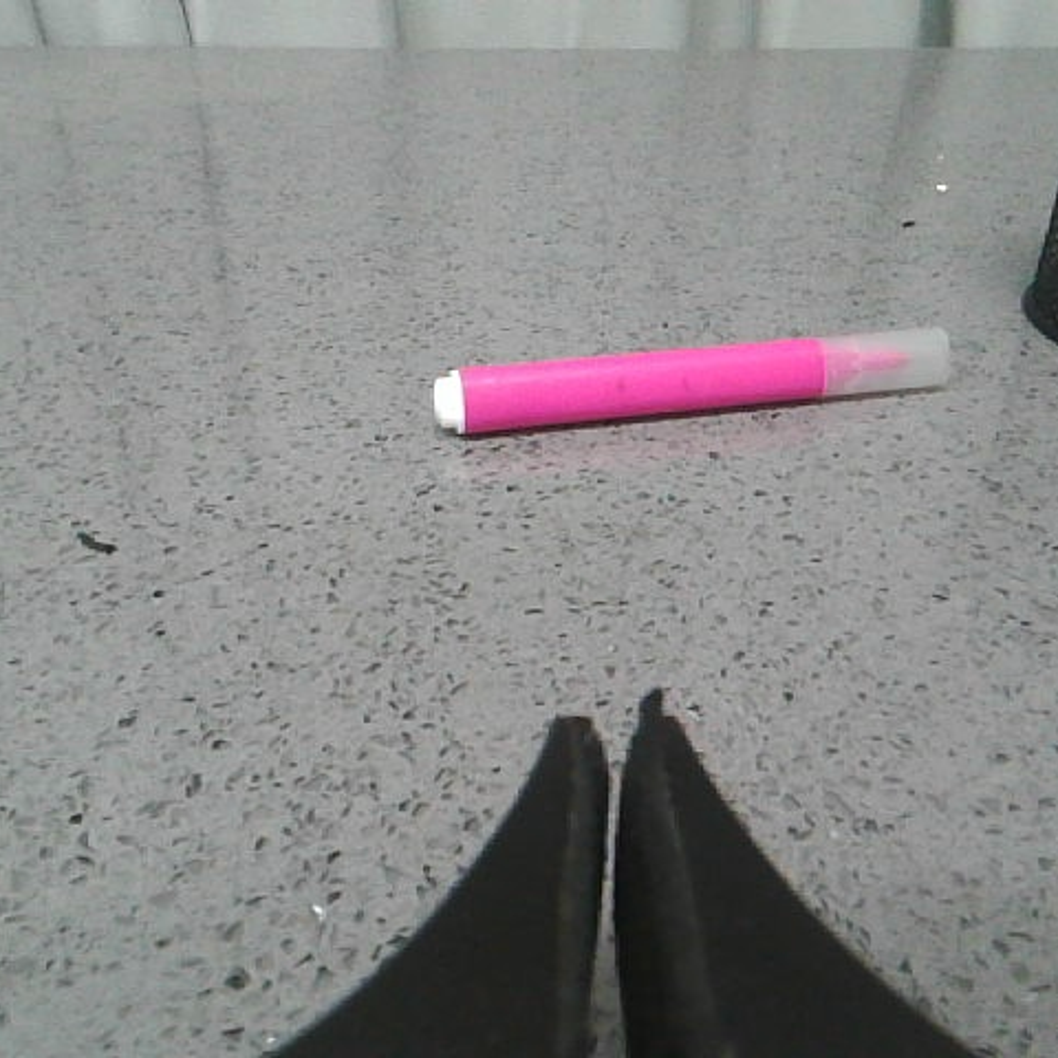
Measured end to end, the pink pen is approximately 13.2 cm.
A grasp on the pink pen requires a jaw opening of about 1.5 cm.
In camera coordinates, the pink pen has a depth of 25.5 cm.
